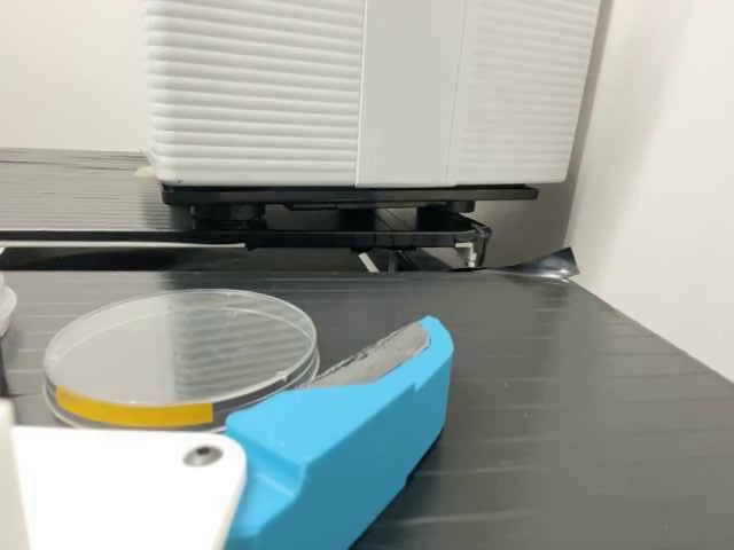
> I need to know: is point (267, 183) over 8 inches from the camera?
yes
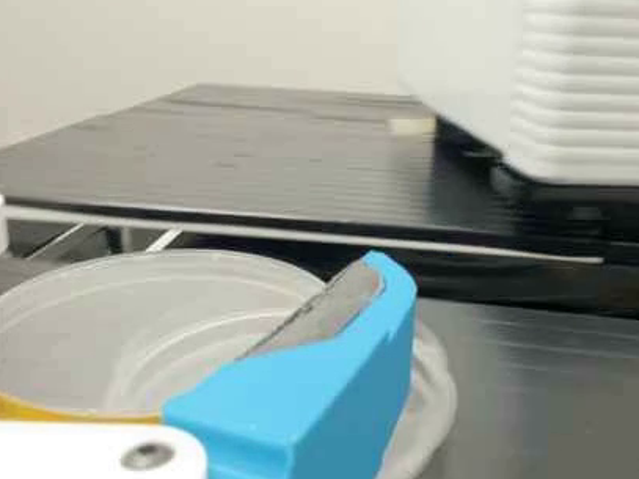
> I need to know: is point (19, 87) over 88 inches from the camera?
no
